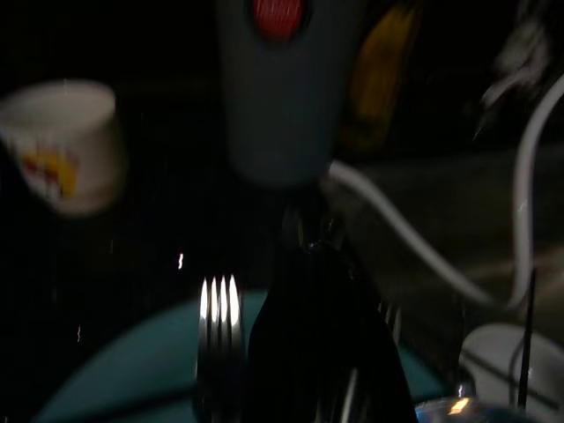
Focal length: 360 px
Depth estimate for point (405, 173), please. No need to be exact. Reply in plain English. 425 millimeters.
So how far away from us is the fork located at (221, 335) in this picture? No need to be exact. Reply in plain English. Roughly 207 millimeters.
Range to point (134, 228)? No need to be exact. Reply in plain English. Point (134, 228) sits about 303 millimeters away.
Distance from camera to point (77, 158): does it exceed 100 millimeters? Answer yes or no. yes
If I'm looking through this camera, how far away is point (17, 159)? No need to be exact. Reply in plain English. Its depth is about 267 millimeters.
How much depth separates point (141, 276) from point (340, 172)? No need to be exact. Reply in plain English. 121 millimeters behind.
